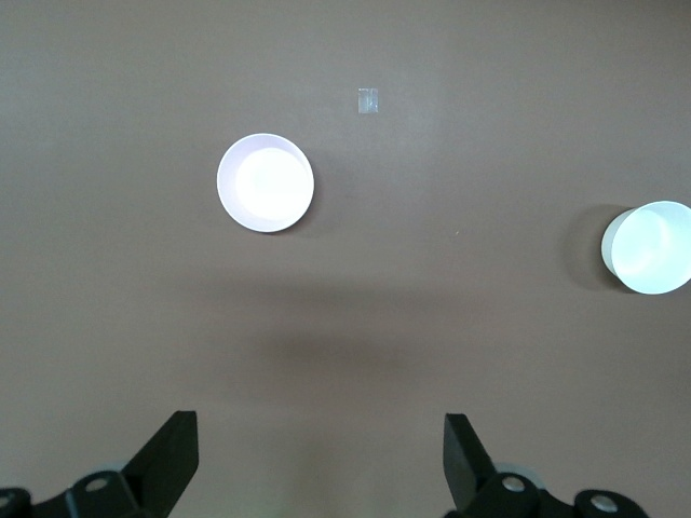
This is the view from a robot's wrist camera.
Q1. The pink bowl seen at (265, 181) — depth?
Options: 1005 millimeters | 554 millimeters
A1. 554 millimeters

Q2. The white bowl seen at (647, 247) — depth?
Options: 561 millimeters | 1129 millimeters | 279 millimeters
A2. 561 millimeters

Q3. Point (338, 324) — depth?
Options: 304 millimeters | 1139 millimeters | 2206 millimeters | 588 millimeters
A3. 588 millimeters

